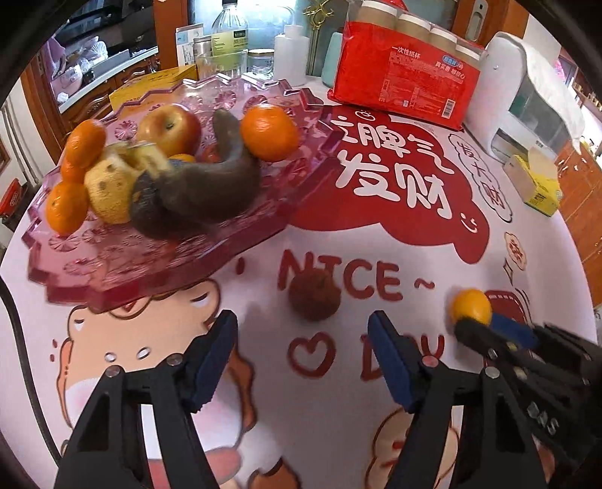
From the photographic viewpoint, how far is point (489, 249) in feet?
0.636

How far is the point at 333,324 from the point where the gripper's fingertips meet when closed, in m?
0.028

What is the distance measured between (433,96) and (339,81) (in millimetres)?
170

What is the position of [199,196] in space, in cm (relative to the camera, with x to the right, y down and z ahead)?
(-4.7, -2.8, 10.0)

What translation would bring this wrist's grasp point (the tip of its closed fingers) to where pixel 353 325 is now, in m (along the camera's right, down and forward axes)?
(0.035, 0.012, 0.014)

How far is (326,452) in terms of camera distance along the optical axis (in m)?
0.101

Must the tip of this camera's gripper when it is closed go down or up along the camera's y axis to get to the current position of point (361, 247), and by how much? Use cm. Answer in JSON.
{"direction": "up", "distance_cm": 4.1}

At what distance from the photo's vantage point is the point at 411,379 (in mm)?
66

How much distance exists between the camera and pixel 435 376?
0.063 meters

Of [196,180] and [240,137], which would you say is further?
[240,137]

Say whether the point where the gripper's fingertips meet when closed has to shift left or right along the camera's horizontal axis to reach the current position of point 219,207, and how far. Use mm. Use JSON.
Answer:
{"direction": "left", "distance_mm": 40}

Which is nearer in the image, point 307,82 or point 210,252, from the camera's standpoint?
point 210,252

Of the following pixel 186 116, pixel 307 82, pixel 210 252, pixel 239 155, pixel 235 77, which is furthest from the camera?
pixel 307 82

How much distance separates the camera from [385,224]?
0.626 ft

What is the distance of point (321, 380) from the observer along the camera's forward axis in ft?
0.412

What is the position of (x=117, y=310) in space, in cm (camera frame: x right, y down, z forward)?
(-13.6, 4.1, 13.0)

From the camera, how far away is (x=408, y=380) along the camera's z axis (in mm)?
66

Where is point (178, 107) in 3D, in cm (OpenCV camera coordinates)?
(-11.5, -14.0, 16.3)

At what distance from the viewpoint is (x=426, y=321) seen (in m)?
0.149

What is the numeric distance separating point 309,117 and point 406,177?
0.133 m

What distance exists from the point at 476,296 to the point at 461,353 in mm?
50

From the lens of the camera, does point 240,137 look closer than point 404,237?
Yes

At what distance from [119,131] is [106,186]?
0.129 meters

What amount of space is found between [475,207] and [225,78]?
340 mm

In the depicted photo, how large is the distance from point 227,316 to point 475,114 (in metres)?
0.557

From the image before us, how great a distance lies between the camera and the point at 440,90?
269 mm

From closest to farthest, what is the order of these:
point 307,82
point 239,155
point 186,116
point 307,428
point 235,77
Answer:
point 307,428 < point 239,155 < point 186,116 < point 235,77 < point 307,82
